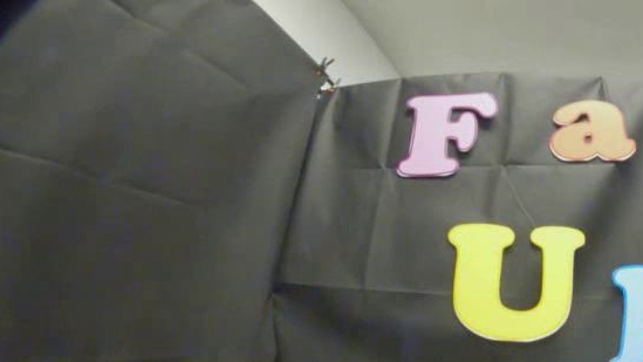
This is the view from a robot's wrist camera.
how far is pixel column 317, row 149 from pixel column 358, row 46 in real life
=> 1.74 meters
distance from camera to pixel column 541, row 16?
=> 2.02 meters
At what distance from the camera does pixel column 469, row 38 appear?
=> 2.49 meters
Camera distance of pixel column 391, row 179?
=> 1.12 meters
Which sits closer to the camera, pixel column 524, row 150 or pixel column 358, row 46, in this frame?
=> pixel column 524, row 150
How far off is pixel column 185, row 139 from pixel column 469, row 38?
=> 2.33 meters
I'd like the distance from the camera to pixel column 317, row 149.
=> 1.28 meters
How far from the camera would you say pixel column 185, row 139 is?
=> 0.91 meters
